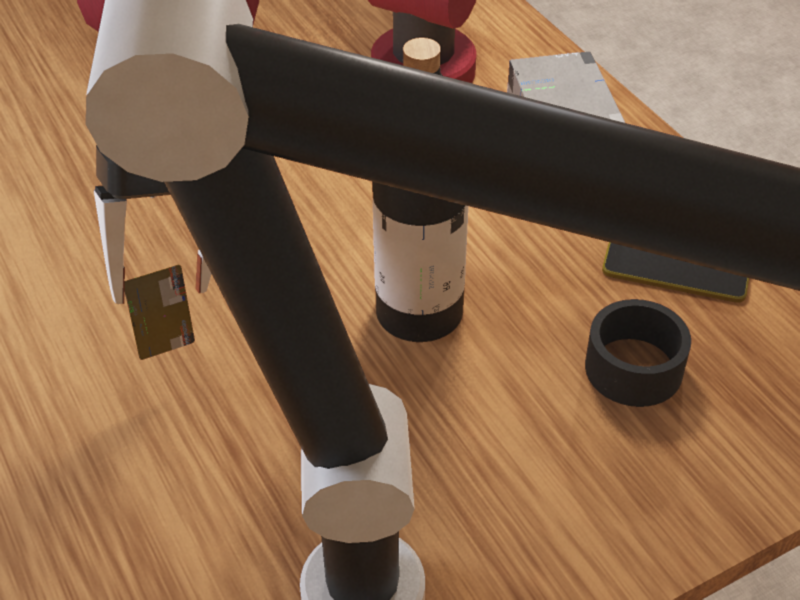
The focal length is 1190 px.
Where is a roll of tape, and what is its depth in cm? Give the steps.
Position in the image: (641, 328)
Endpoints: (629, 405), (646, 300)
Apparent size = sqrt((646 - 629)^2 + (405 - 300)^2) = 106 px
Actual size ≈ 10.4 cm
Distance = focal length * actual size / apparent size = 1190 * 10.4 / 106 = 116.8 cm
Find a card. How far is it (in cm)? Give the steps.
Position in the image: (159, 311)
Endpoints: (130, 318), (188, 306)
Apparent size = sqrt((188 - 130)^2 + (318 - 306)^2) = 59 px
Actual size ≈ 5.3 cm
Distance = focal length * actual size / apparent size = 1190 * 5.3 / 59 = 106.9 cm
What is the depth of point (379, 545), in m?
0.867
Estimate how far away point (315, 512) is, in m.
0.803
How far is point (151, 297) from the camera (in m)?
1.065
